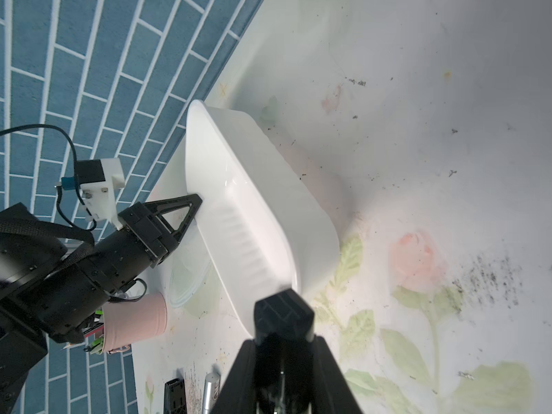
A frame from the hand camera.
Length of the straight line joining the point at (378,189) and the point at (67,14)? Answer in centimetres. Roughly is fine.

My estimate is 46 centimetres.

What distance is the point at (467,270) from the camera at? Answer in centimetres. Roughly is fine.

18 centimetres, roughly.

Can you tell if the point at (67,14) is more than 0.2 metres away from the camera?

yes

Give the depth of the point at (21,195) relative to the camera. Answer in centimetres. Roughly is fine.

Estimated at 54 centimetres.

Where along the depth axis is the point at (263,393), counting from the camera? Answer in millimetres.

That's 72 millimetres.

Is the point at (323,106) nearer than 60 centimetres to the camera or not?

yes

